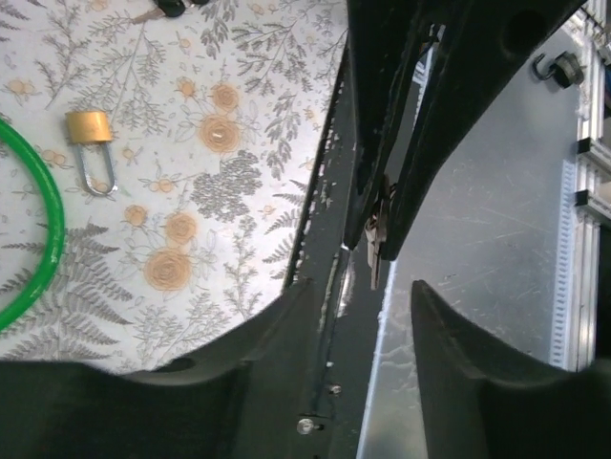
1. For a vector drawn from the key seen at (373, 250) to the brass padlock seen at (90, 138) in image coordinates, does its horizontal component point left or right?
left
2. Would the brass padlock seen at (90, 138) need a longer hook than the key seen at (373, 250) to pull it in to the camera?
yes
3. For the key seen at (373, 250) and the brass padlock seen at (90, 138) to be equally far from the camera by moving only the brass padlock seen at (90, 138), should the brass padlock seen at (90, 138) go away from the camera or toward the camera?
toward the camera
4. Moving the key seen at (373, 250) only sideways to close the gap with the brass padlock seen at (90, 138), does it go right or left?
left
